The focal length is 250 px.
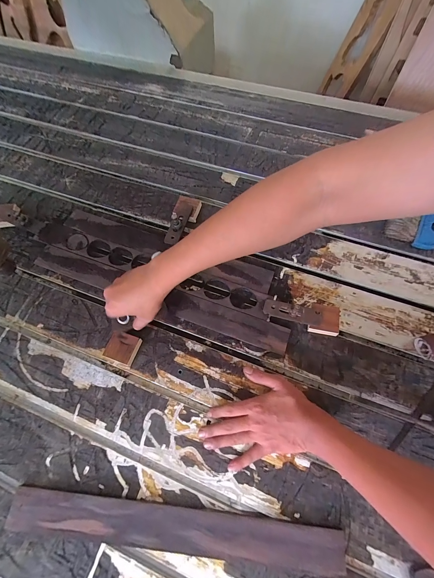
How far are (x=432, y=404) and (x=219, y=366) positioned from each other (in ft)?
1.116

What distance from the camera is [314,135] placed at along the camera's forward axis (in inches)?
24.97

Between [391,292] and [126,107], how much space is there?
81.5 centimetres

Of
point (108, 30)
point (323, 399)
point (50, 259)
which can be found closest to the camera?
point (323, 399)

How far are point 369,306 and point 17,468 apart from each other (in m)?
0.640

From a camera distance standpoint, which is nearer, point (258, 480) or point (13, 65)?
point (258, 480)

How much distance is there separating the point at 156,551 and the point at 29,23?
217.7cm

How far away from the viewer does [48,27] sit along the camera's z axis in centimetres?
128.0

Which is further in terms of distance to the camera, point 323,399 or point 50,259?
point 50,259

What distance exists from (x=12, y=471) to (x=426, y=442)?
2.064ft

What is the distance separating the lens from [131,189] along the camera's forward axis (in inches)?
23.27

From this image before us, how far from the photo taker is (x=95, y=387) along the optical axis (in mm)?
426

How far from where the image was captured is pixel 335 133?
0.635 meters

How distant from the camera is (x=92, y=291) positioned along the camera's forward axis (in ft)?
1.615

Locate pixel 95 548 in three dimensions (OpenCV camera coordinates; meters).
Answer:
(-0.166, 0.356, 0.344)

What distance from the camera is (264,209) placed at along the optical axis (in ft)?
0.897

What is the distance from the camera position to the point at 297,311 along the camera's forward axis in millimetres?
438

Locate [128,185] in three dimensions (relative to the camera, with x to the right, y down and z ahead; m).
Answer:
(-0.212, -0.249, 0.601)

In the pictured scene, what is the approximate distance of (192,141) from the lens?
64.0 centimetres

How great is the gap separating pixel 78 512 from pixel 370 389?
0.471 meters

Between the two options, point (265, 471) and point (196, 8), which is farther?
point (196, 8)

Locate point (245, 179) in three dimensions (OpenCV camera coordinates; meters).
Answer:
(0.067, -0.258, 0.588)

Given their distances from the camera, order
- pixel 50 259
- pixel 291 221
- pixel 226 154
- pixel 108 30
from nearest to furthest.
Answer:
1. pixel 291 221
2. pixel 50 259
3. pixel 226 154
4. pixel 108 30
